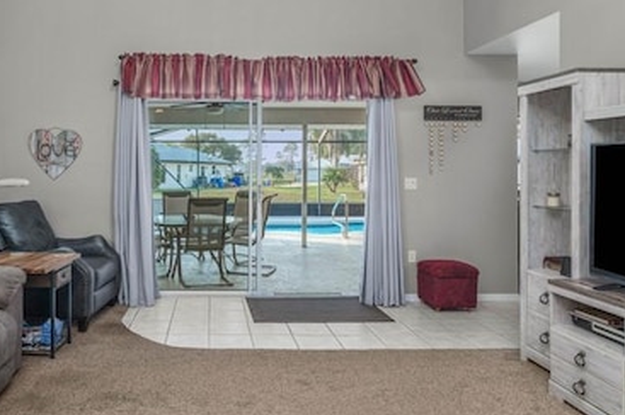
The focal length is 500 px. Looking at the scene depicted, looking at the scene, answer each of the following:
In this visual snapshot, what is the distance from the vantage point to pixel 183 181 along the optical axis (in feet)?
16.9

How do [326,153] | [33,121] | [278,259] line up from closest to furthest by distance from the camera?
1. [33,121]
2. [278,259]
3. [326,153]

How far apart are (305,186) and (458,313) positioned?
404 centimetres

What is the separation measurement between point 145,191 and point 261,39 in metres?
1.93

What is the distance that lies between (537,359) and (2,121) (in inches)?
195

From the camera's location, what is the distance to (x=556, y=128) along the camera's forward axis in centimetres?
377

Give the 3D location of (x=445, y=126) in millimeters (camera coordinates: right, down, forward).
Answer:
(1315, -849, 5430)

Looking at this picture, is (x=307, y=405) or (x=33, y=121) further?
(x=33, y=121)

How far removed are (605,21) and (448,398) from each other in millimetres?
2603

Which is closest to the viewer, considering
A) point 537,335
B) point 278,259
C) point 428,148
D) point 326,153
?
point 537,335

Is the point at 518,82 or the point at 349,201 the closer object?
the point at 518,82

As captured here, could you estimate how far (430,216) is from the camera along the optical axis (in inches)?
215

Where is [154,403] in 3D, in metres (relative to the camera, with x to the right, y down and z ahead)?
(-0.88, 1.08, 2.74)

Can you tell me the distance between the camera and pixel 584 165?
127 inches

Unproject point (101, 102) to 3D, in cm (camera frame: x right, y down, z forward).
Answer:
(-212, -105, 469)

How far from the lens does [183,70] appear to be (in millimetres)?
4704

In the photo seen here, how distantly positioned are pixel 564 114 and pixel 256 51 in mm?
2734

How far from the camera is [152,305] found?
4.74 metres

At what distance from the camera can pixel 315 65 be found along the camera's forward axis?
4.98 m

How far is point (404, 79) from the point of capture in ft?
16.9

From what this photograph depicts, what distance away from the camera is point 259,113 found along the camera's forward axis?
508cm

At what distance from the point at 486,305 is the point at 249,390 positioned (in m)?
3.11

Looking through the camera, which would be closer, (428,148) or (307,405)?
(307,405)
